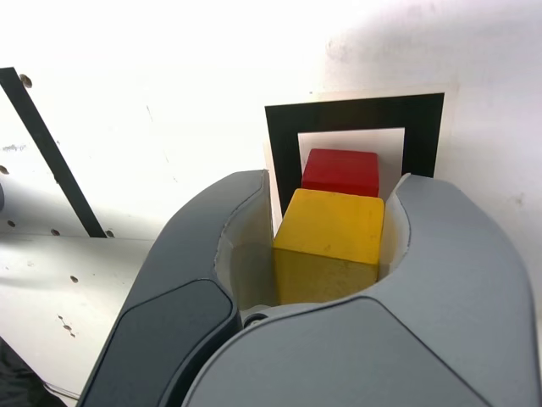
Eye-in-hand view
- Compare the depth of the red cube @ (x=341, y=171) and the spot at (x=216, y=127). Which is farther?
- The farther one is the spot at (x=216, y=127).
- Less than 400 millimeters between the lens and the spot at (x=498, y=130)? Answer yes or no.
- Yes
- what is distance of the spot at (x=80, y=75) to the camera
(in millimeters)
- About 215 millimeters from the camera.
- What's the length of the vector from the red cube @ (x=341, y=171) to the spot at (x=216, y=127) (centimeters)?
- Best guess: 8.6 centimeters.
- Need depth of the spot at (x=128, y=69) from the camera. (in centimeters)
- It's about 20.5 centimeters away.
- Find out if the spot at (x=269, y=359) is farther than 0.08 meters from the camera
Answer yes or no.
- No
